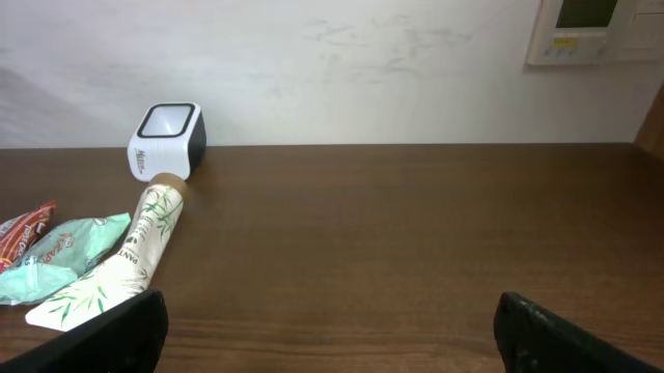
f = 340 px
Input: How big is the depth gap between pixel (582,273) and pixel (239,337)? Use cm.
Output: 5.9 centimetres
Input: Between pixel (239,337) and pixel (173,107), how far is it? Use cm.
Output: 41.5 centimetres
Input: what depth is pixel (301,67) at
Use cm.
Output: 56.8 centimetres
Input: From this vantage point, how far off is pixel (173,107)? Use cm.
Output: 55.2 centimetres
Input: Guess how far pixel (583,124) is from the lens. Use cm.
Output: 61.4 centimetres
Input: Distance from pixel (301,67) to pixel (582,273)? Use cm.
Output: 47.7 centimetres
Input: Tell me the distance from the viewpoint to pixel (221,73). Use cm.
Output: 57.2 centimetres
